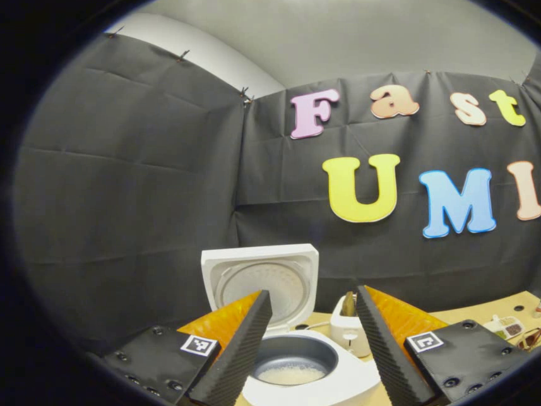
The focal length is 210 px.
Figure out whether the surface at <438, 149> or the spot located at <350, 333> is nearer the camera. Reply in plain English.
Going with the spot located at <350, 333>.
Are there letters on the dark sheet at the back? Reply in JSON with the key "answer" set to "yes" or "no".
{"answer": "yes"}
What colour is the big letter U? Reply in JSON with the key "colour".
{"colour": "yellow"}
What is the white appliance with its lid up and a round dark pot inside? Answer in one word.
Cooker
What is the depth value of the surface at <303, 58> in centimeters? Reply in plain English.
Approximately 213.1 centimetres.
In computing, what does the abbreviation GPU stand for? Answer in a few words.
Graphics processing unit
